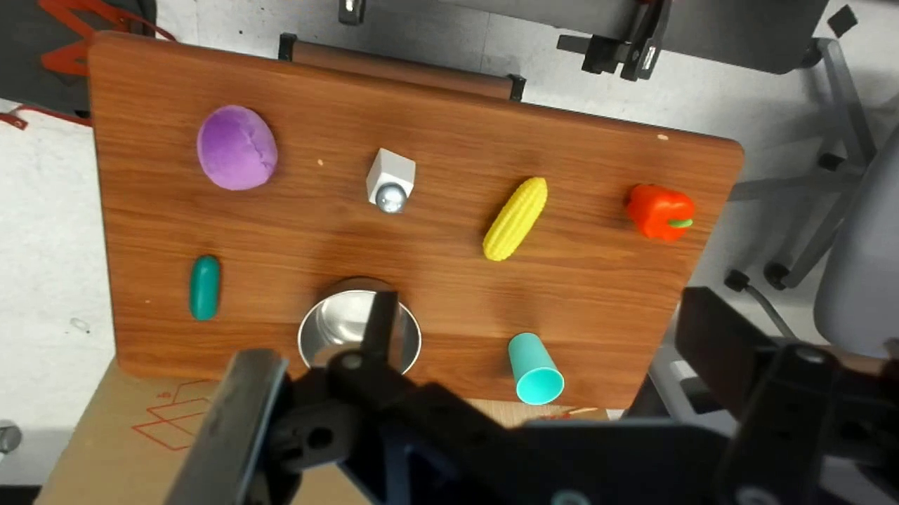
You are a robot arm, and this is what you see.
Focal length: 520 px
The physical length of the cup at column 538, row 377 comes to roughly 7.8 centimeters.
